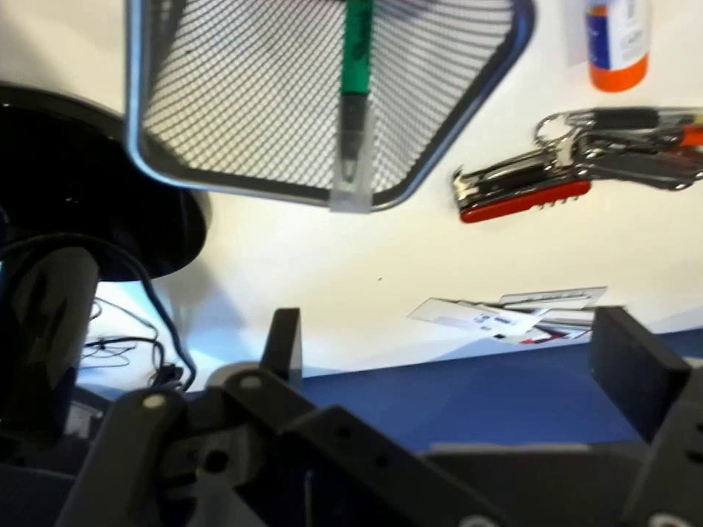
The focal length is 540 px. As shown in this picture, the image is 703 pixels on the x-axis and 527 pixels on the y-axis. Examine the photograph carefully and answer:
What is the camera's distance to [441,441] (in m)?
0.698

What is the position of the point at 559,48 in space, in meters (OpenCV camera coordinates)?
(0.107, -0.110, 0.278)

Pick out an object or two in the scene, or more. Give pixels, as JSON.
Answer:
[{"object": "green pen", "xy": [356, 59]}]

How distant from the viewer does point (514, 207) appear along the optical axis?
1.238 feet

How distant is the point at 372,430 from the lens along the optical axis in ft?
0.303

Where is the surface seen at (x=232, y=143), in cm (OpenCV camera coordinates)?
(-4.2, -4.3, 19.0)

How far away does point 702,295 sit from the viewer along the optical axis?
0.581 metres

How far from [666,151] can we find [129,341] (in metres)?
0.529

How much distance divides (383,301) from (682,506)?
0.478m

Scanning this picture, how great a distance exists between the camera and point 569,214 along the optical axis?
0.422 meters

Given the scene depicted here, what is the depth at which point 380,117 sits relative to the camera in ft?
0.631

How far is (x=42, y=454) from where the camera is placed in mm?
327

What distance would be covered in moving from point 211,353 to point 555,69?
0.513 m

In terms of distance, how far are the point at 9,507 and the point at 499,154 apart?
34.4 cm

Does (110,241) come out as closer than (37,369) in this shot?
No

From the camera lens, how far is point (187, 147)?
0.181 m

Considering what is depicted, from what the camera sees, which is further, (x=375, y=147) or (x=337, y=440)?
(x=375, y=147)

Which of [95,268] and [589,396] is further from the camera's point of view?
[589,396]
